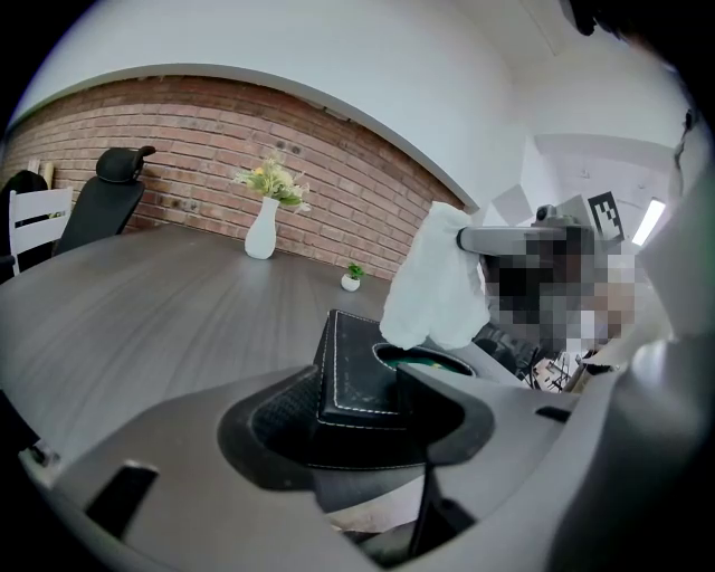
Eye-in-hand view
Question: Tell me the distance between the camera and pixel (411, 165). A rough figure will do.
Answer: About 785mm.

Question: Which object, pixel (305, 415) or pixel (321, 179), has more distance to the camera?
Answer: Pixel (321, 179).

Question: Which is the far one, the tissue box at (348, 356) or pixel (320, 240)?
Answer: Pixel (320, 240).

Question: Camera distance of pixel (350, 235)? A rough figure will do.
Answer: About 825mm.

Question: Estimate, in the real 3D scene, the distance from the tissue box at (348, 356) to pixel (411, 165). A rough figure will do.
Answer: About 1016mm.

Question: Which has the lower depth value, pixel (343, 403) or pixel (344, 254)?
Answer: Pixel (343, 403).

